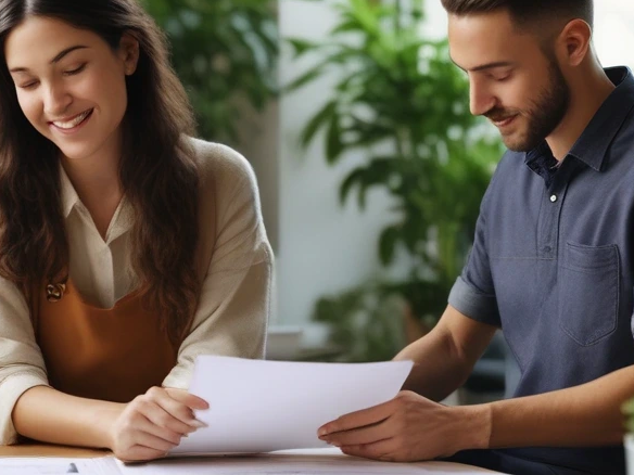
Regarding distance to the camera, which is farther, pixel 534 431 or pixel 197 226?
pixel 197 226

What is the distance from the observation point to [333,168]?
430 cm

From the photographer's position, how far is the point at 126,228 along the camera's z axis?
6.56 feet

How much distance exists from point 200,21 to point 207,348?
212 centimetres

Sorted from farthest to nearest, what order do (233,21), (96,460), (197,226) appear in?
(233,21) → (197,226) → (96,460)

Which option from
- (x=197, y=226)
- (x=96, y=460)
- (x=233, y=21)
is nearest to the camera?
(x=96, y=460)

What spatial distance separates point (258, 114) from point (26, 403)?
2.45 meters

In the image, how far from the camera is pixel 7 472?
1598 millimetres

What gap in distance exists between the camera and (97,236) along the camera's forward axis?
2013 millimetres

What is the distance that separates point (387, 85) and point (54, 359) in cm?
215

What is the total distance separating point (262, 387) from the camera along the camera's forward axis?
1.56m

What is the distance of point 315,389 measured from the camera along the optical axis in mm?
1584

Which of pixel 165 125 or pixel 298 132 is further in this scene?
pixel 298 132

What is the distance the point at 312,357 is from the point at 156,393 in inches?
92.6

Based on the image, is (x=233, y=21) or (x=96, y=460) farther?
(x=233, y=21)

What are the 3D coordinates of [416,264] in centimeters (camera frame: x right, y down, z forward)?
(29, 8, 436)

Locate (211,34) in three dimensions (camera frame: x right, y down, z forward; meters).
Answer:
(-0.28, -0.54, 3.91)

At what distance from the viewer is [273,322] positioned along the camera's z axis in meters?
4.03

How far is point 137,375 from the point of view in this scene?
200cm

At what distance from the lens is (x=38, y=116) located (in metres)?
1.95

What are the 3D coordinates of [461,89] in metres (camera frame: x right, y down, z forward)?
(0.38, -0.39, 3.90)

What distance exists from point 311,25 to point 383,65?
0.34 m

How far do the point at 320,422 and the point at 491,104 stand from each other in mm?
519
